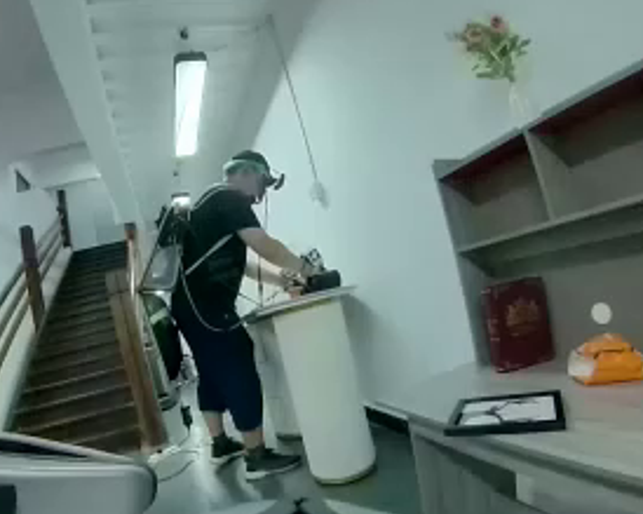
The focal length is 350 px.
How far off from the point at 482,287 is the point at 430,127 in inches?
21.72

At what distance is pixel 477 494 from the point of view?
0.81 m

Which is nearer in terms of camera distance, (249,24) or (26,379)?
(249,24)

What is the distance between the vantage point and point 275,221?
2804 millimetres

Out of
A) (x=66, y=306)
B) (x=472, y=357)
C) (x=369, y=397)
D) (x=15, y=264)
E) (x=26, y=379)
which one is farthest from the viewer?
(x=66, y=306)

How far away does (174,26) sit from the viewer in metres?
1.98

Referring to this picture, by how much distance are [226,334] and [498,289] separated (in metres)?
1.09

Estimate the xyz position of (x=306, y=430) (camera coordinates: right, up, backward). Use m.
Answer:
(-0.057, -0.676, -1.272)

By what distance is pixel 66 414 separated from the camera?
2.42m

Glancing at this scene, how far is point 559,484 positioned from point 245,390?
1.29 meters

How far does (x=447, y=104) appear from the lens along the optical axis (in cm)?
107.1

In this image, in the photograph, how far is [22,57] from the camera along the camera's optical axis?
2.80 metres

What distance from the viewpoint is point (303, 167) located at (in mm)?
2125

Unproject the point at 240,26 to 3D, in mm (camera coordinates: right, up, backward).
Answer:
(-499, 1508, -2157)

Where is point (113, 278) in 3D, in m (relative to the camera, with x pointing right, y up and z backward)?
(-1.473, -0.106, -2.302)

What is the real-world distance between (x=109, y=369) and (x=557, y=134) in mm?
3607

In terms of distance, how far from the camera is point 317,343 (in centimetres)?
127.8

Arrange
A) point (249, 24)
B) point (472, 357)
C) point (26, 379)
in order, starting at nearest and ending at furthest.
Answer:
point (472, 357)
point (249, 24)
point (26, 379)

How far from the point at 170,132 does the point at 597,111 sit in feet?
10.34

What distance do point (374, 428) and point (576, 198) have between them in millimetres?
1448

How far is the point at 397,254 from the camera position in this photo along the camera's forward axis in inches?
56.35

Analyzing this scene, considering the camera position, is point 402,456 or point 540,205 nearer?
point 540,205
